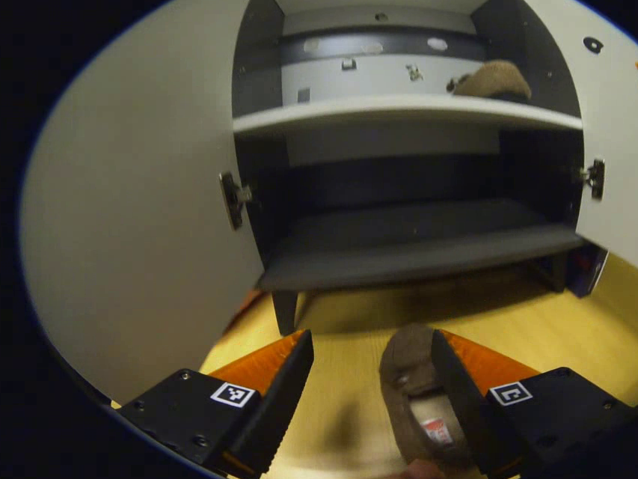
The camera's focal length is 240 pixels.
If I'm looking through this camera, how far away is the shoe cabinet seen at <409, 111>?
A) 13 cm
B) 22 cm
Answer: B
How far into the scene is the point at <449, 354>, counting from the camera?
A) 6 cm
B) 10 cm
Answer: B
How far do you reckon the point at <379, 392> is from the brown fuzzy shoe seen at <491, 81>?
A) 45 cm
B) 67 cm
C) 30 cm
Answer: A
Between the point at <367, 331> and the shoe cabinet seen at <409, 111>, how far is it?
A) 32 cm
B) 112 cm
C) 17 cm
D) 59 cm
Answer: A
